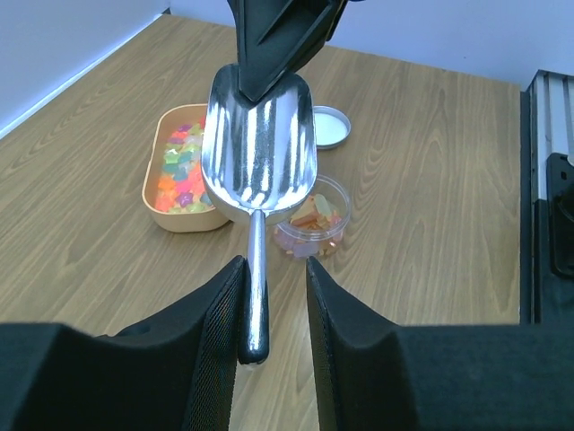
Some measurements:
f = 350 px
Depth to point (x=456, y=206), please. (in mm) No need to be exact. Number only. 434
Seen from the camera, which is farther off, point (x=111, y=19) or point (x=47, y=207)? point (x=111, y=19)
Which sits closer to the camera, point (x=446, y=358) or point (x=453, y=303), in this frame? point (x=446, y=358)
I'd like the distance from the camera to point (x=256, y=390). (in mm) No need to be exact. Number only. 310
